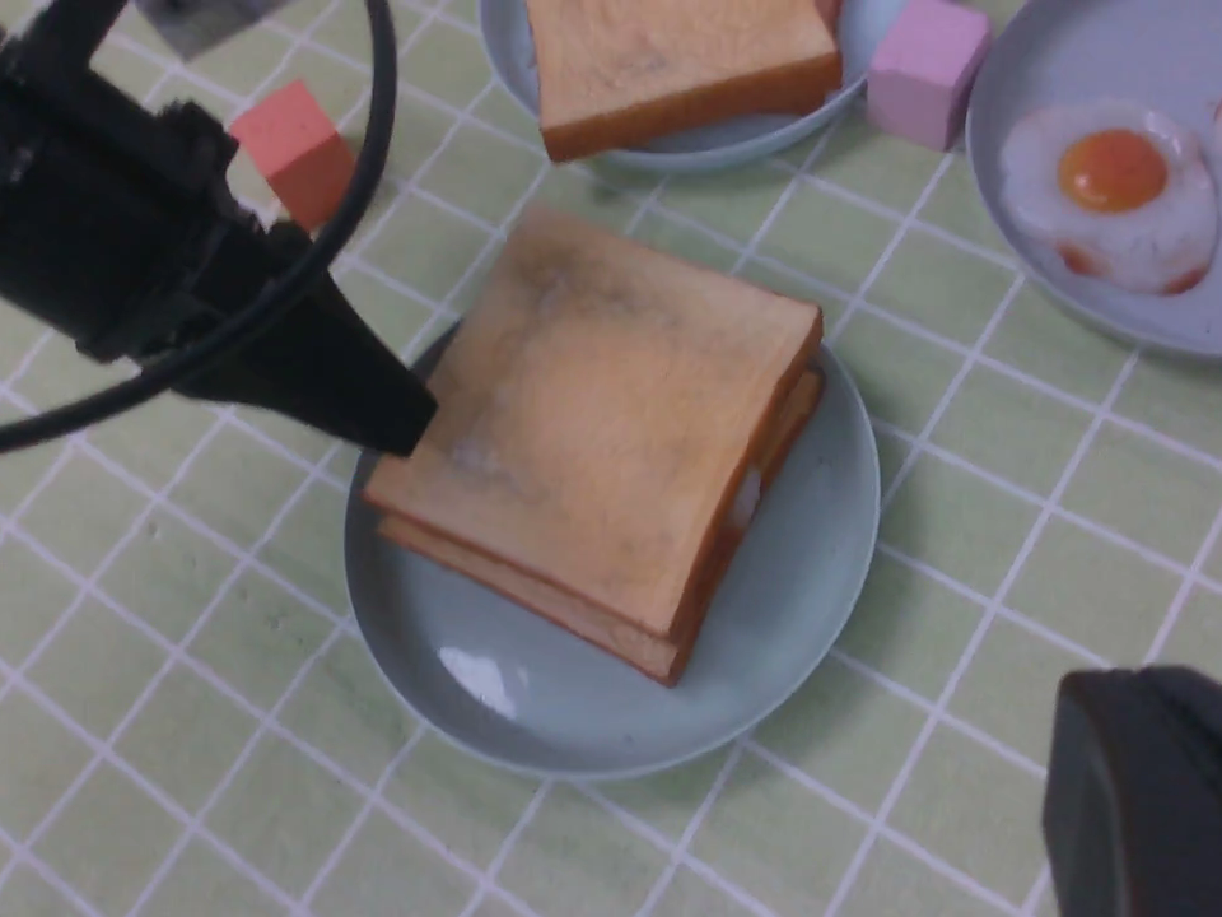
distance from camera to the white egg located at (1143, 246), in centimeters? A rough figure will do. Looks like 41 cm.
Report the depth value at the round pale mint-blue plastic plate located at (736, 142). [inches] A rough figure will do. Approximately 18 in.
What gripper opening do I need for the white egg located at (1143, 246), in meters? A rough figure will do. It's about 0.08 m across.
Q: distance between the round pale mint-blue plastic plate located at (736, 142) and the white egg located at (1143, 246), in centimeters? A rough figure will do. ~16 cm
